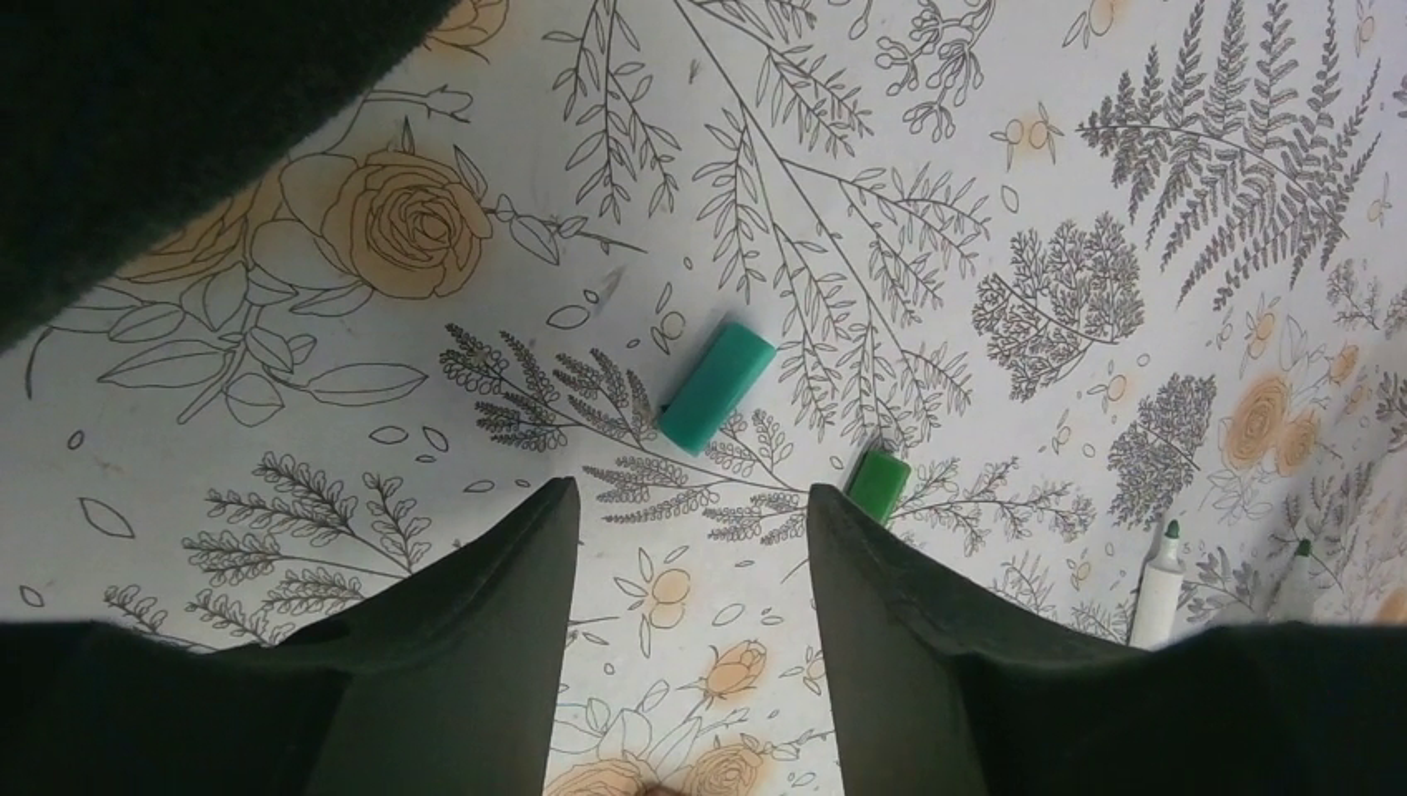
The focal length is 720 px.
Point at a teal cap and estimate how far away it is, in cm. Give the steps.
Position in the image: (740, 355)
Edges: (675, 444), (754, 333)
Apparent size = √((754 − 675)² + (444 − 333)²) = 136 px
Physical size ≈ 3.0 cm
Distance = focal length × physical size ÷ apparent size = 720 × 3.0 ÷ 136 = 15.9 cm
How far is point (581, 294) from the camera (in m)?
0.146
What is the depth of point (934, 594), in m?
0.087
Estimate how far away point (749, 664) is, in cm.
20.1
